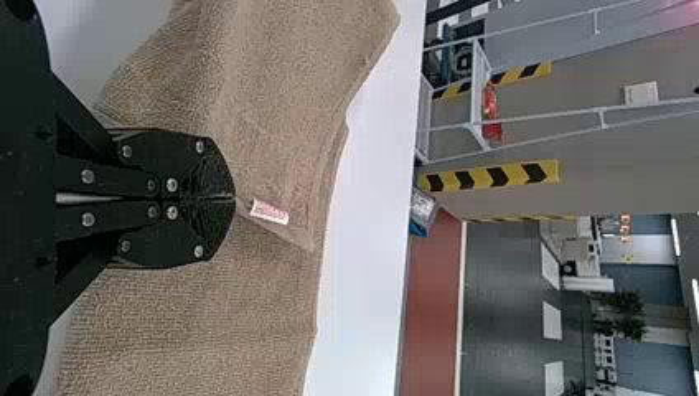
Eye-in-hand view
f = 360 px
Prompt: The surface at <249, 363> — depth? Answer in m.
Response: 0.229m

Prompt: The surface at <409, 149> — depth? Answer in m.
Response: 0.458m

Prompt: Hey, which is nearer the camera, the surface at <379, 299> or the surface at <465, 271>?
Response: The surface at <379, 299>

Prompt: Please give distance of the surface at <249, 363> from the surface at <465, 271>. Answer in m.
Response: 3.061m

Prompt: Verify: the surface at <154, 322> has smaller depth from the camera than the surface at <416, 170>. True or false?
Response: True

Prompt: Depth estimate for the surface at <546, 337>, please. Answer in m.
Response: 5.645m

